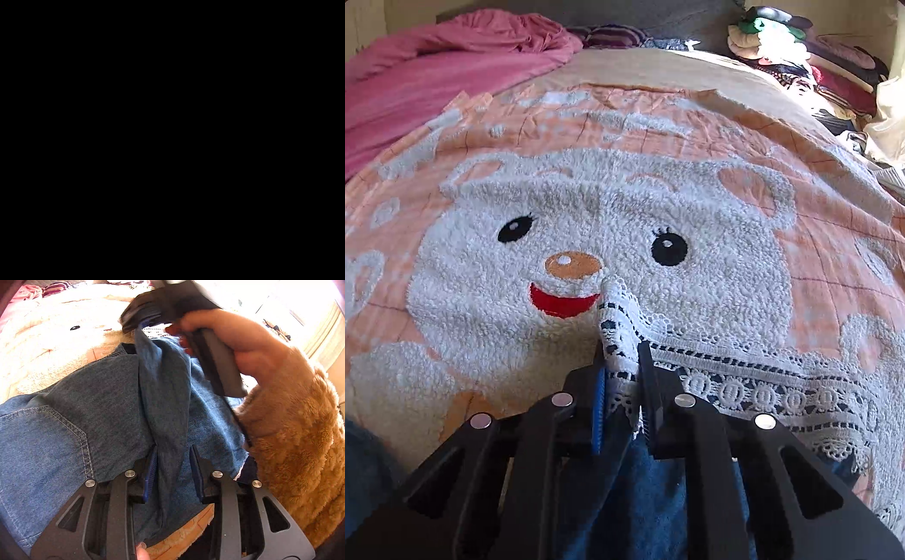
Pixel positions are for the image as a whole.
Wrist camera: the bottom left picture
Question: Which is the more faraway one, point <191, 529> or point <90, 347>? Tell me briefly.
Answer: The more distant is point <90, 347>.

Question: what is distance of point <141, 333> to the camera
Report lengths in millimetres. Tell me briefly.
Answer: It's about 147 mm away.

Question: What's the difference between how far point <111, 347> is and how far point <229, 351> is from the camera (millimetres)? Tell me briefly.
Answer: Estimated 80 mm.

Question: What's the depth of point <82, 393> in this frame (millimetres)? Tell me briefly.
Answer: About 91 mm.

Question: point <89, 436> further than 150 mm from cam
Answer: No

